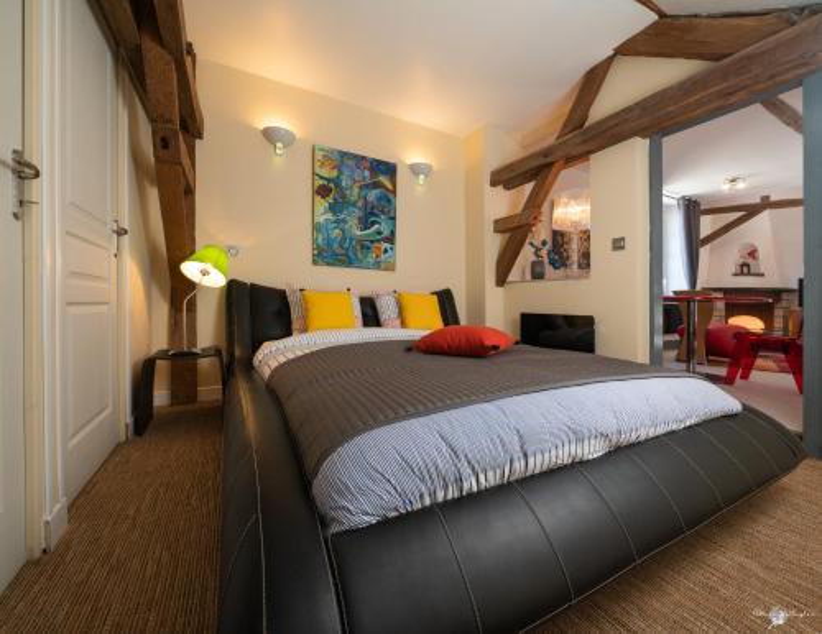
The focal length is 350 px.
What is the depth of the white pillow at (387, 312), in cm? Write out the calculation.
Edge pixels: (384, 292), (392, 328)
Actual size ≈ 30.1 cm
Size in pixels = √((392 - 384)² + (328 - 292)²) = 37 px
Depth = focal length · actual size / size in pixels = 350 · 30.1 / 37 = 284.7 cm
